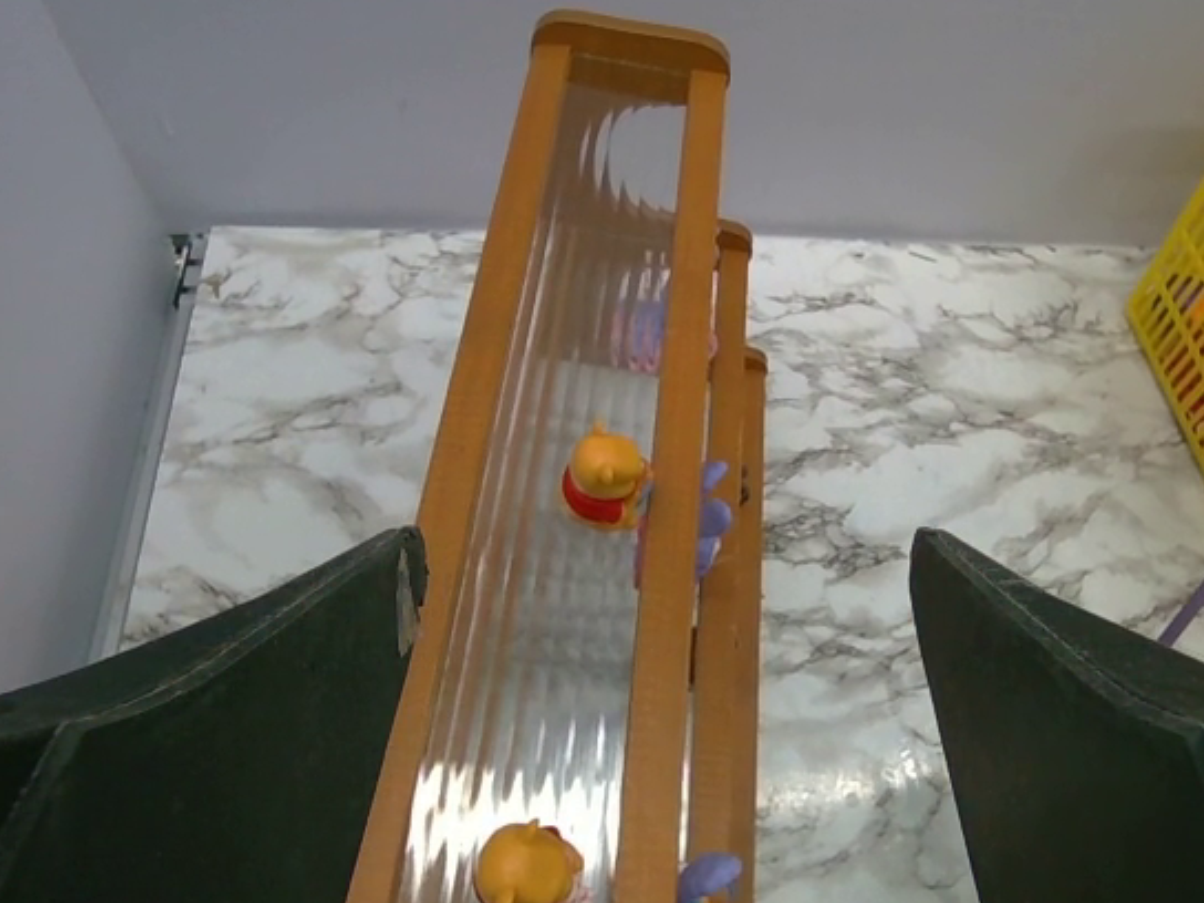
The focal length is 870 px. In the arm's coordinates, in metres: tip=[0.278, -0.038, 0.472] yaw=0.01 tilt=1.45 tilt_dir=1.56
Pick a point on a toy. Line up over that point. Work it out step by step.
Toy: at (530, 868)
Going straight down, the gripper lands at: (601, 767)
Error right in the picture ≈ -0.020 m
Error up in the picture ≈ -0.037 m
Picture right, in the arm's axes = (cos(yaw), sin(yaw)) = (cos(0.01), sin(0.01)) = (1.000, 0.010)
Picture up, in the arm's axes = (-sin(yaw), cos(yaw)) = (-0.010, 1.000)
Move = error right × picture right + error up × picture up = -0.020 × (1.000, 0.010) + (-0.037) × (-0.010, 1.000) = (-0.020, -0.037) m
New position = tip + move = (0.278, -0.038) + (-0.020, -0.037) = (0.258, -0.075) m
Distance to move = √((-0.020)² + (-0.037)²) = 0.042 m
Lined up before moving (within 0.02 m)? 0.042 ≥ 0.02, so no
